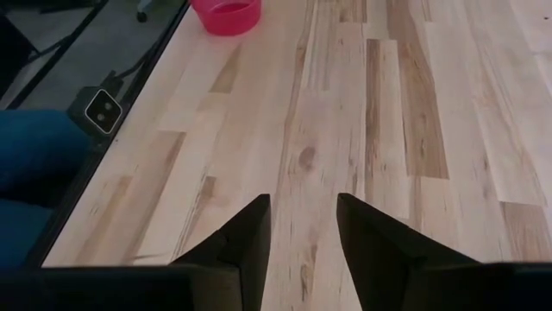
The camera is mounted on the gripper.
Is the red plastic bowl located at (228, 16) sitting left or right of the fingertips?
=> left
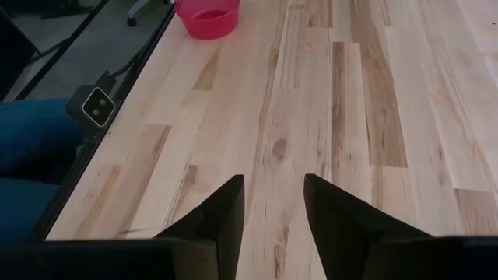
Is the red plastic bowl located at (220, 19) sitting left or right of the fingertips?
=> left
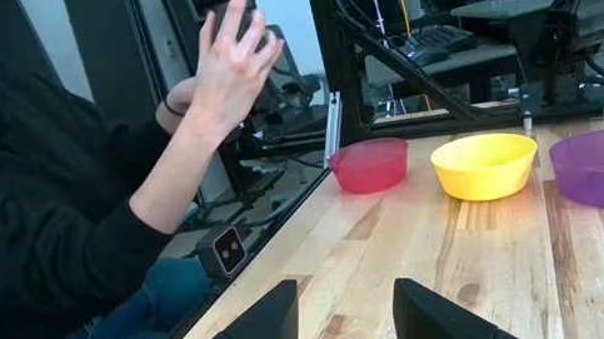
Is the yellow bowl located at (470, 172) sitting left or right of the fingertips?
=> right
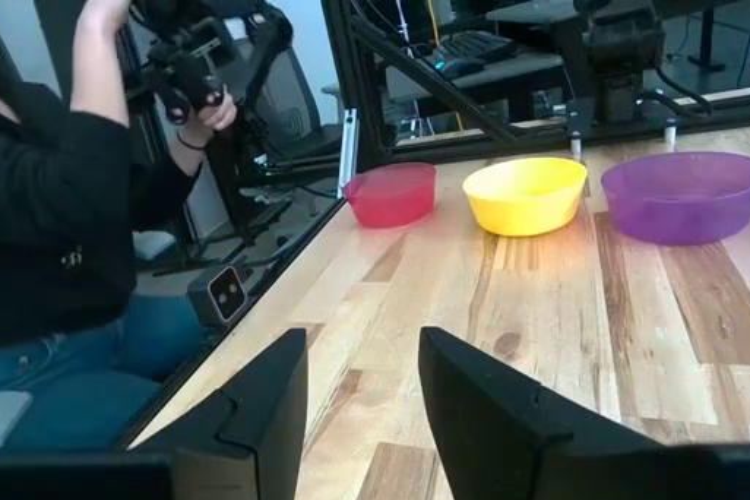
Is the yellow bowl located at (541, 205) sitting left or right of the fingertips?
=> right
